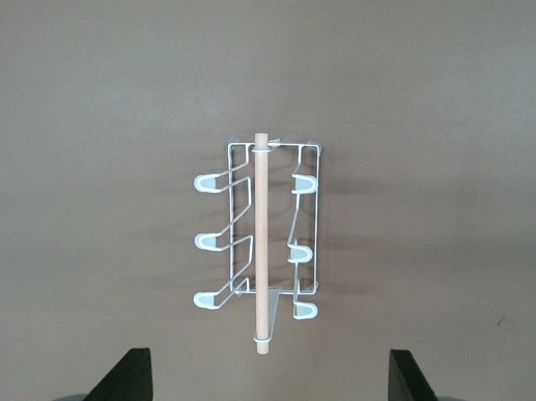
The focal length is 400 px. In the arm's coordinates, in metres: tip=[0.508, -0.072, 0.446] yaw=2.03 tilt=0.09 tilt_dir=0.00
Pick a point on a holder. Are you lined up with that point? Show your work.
Holder: at (302, 253)
Where the gripper would land: (300, 214)
Offset right in the picture ≈ 0.006 m
Offset up in the picture ≈ -0.022 m
Picture right, in the arm's axes = (cos(yaw), sin(yaw)) = (cos(2.03), sin(2.03)) = (-0.443, 0.896)
Picture up, in the arm's axes = (-sin(yaw), cos(yaw)) = (-0.896, -0.443)
Move = offset right × picture right + offset up × picture up = 0.006 × (-0.443, 0.896) + (-0.022) × (-0.896, -0.443) = (0.017, 0.015) m
Target = tip + move = (0.508, -0.072) + (0.017, 0.015) = (0.525, -0.057) m
Length of the move = √(0.017² + 0.015²) = 0.023 m
Lined up (within 0.02 m)? 0.023 ≥ 0.02, so no
